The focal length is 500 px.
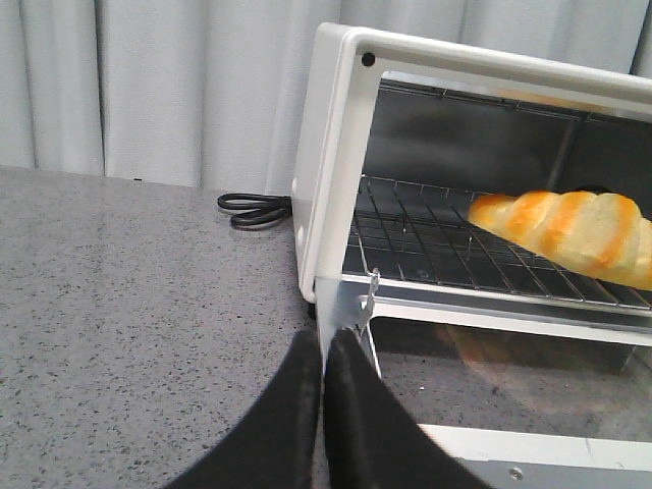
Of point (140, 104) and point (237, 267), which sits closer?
point (237, 267)

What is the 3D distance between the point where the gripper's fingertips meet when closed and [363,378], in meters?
0.029

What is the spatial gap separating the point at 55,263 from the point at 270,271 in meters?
0.167

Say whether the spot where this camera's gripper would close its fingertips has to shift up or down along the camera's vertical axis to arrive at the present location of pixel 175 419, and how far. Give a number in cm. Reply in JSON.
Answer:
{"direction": "down", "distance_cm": 7.0}

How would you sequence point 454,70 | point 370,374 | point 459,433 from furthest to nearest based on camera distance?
1. point 454,70
2. point 459,433
3. point 370,374

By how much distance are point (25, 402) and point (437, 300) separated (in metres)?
0.252

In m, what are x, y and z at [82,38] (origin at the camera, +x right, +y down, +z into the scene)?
(-0.256, -0.195, 0.530)

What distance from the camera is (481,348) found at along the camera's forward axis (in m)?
0.373

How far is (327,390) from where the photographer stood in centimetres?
9.3

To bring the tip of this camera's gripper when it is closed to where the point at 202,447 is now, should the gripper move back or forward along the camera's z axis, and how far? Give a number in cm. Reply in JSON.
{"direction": "forward", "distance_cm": 13.7}

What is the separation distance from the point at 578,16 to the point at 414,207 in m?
0.317

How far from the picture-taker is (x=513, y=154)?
540 mm

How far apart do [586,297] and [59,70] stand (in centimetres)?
55.7

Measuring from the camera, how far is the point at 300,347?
100 mm

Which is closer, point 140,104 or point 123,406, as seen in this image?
point 123,406

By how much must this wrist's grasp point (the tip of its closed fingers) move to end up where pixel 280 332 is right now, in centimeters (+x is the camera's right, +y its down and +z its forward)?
(-3.2, 4.3, 23.8)

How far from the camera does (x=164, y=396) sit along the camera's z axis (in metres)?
0.281

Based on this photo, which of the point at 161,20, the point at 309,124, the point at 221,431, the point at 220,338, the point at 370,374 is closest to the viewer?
the point at 370,374

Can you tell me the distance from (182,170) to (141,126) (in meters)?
0.066

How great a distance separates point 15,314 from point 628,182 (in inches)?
20.39

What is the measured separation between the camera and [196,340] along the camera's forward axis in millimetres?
332

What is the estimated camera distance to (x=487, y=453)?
0.230m

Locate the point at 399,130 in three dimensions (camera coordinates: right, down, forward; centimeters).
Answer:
(7.6, -9.7, 52.0)

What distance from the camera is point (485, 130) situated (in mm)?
526

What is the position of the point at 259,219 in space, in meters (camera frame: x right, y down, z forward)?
(-0.069, -0.005, 0.511)

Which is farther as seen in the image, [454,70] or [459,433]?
[454,70]

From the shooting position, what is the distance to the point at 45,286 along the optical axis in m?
0.363
